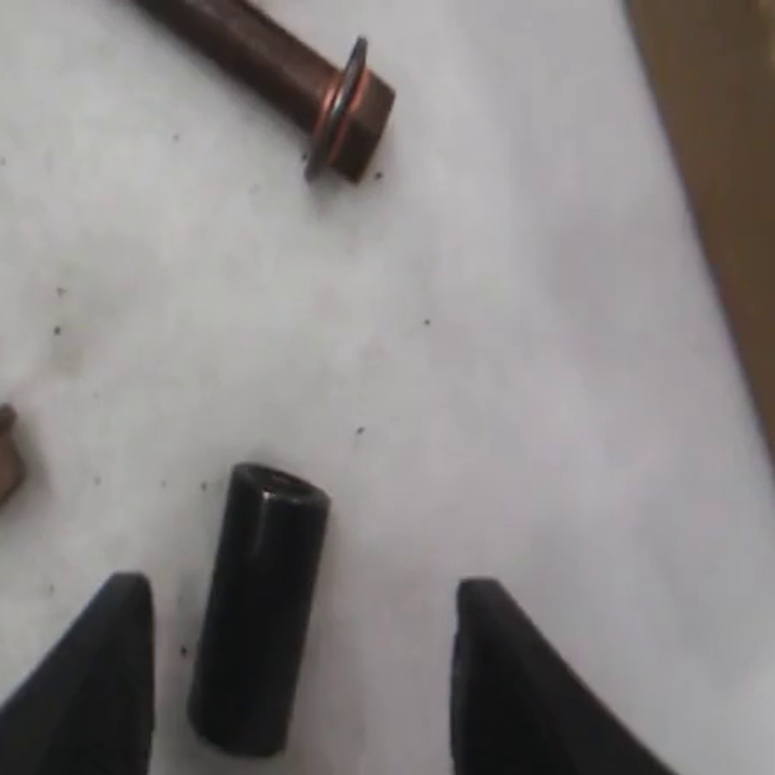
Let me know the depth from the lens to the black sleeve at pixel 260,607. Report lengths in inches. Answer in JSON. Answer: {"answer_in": 5.2}
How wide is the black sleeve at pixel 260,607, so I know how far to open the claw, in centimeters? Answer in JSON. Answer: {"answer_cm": 1.6}
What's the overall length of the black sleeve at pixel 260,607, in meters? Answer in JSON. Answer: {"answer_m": 0.044}
